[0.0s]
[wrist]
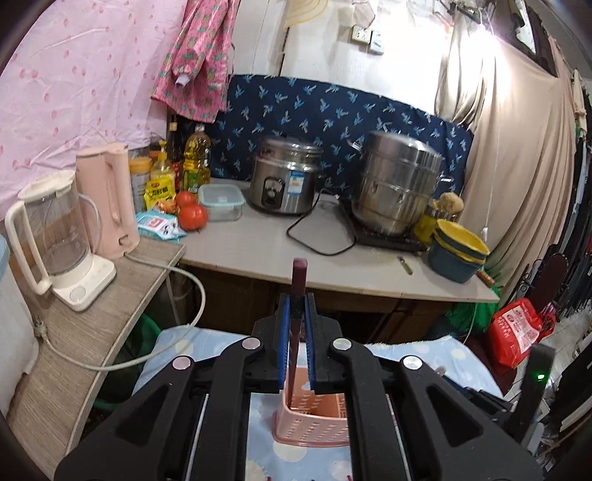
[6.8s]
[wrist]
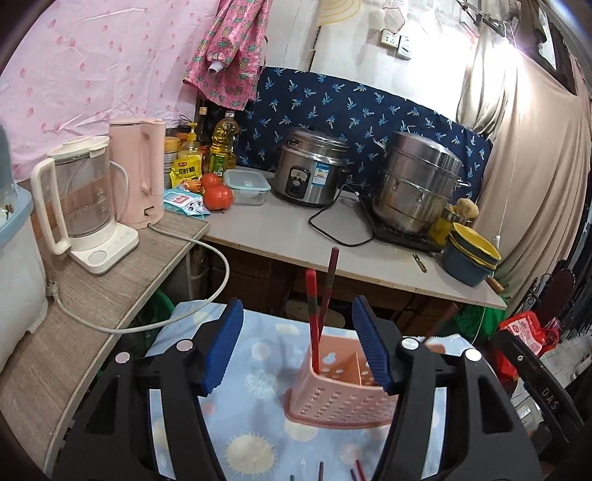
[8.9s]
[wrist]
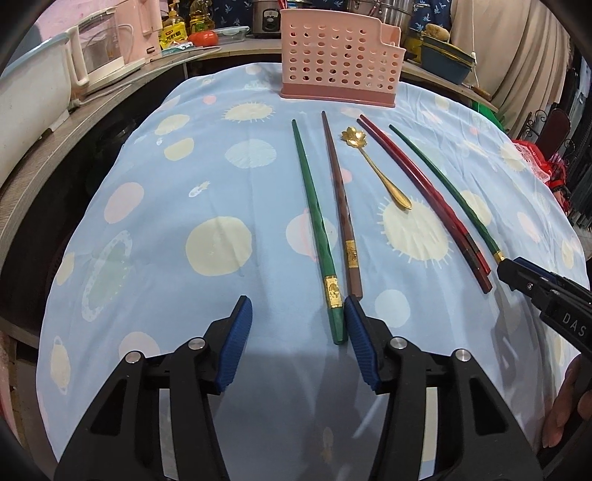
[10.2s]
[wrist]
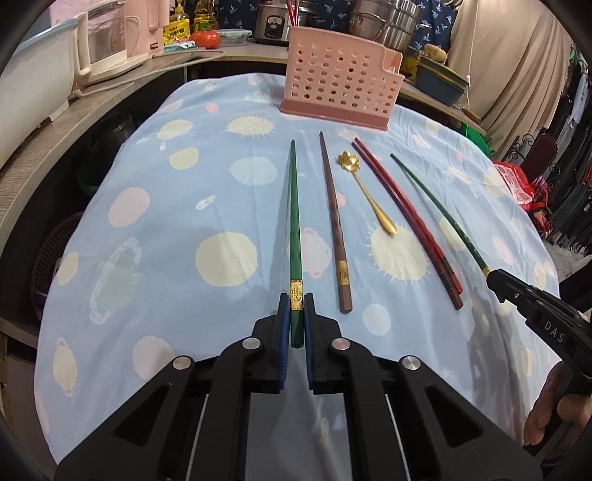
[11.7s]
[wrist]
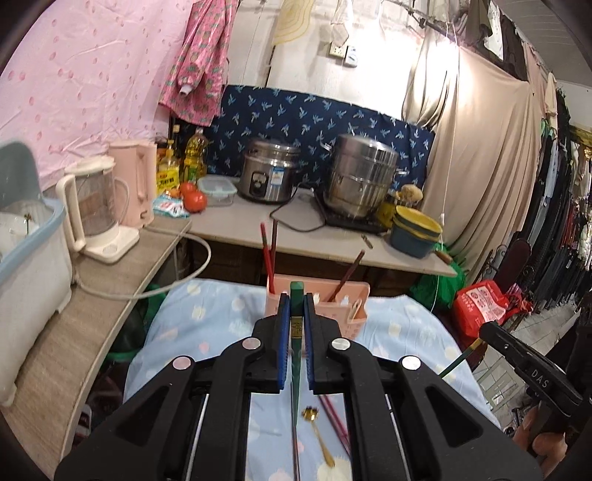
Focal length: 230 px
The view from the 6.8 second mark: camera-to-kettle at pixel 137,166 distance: 36 centimeters.
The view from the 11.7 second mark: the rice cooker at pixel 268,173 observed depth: 88 centimeters.
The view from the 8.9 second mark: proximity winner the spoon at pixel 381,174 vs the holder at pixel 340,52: The spoon.
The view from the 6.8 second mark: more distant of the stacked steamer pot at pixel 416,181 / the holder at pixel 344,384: The stacked steamer pot.
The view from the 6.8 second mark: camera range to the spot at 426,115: 80 centimeters.
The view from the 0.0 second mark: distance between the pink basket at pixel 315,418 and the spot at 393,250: 66 centimeters.
